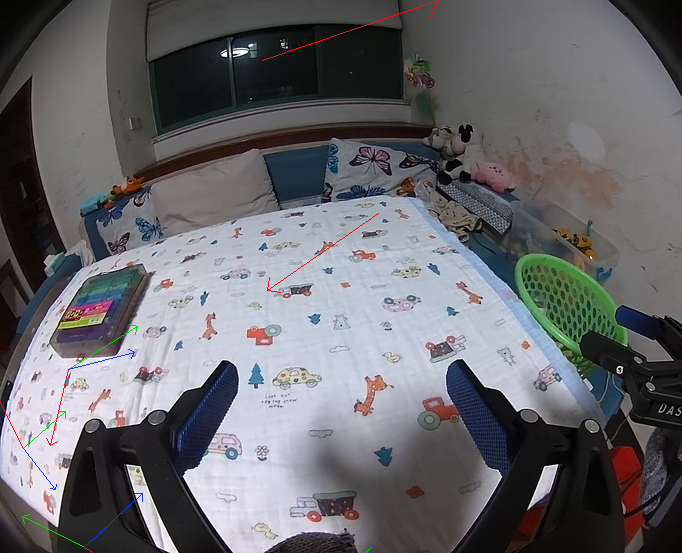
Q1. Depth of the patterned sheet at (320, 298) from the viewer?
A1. The depth of the patterned sheet at (320, 298) is 36.5 cm.

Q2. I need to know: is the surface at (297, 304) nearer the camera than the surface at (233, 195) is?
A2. Yes.

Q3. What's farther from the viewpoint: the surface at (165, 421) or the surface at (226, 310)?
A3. From the camera's viewpoint, the farther of the surface at (165, 421) and the surface at (226, 310) is the surface at (226, 310).

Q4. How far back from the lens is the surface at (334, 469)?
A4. In this image, the depth of the surface at (334, 469) is roughly 19.0 cm.

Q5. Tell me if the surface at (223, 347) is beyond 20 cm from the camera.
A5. Yes.

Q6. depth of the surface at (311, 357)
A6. The distance between the lens and the surface at (311, 357) is 28.7 cm.

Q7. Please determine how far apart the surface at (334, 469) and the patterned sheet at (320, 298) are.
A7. The 3D distance between the surface at (334, 469) and the patterned sheet at (320, 298) comes to 22.8 cm.

